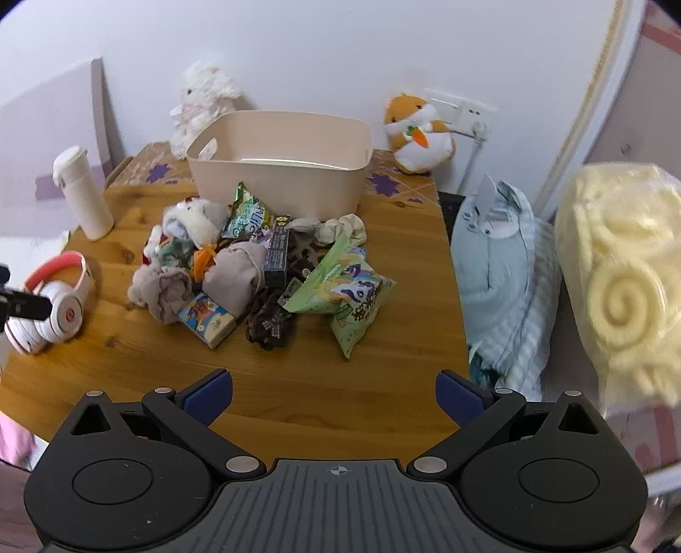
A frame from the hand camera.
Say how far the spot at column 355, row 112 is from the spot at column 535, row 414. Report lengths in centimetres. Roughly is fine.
71 centimetres

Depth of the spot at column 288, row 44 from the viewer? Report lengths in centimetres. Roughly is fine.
51 centimetres

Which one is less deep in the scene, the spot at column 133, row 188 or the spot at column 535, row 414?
The spot at column 535, row 414

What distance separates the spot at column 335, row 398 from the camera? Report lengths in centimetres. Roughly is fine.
37 centimetres

